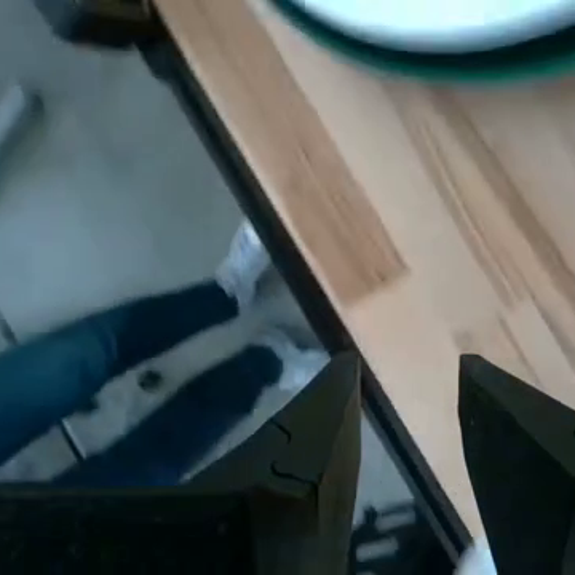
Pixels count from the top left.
Operator: How close are the fingertips to the dark green round plate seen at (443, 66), distance-wise?
a. 22.5 cm
b. 43.6 cm
c. 11.6 cm
d. 84.3 cm
Robot: c.
